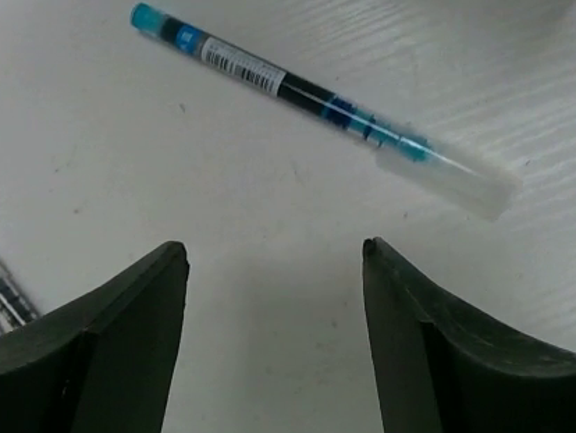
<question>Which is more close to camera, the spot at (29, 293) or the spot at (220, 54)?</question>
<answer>That would be the spot at (220, 54).</answer>
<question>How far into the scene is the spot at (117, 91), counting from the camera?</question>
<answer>8 in or so.</answer>
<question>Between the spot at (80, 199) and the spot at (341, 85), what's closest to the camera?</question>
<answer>The spot at (341, 85).</answer>
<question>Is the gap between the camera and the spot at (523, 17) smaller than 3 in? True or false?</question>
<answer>false</answer>
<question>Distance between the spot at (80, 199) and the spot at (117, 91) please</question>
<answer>Just about 2 in.</answer>
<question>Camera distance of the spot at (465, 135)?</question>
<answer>About 7 in.</answer>
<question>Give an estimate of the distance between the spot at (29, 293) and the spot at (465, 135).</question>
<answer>Around 7 in.</answer>
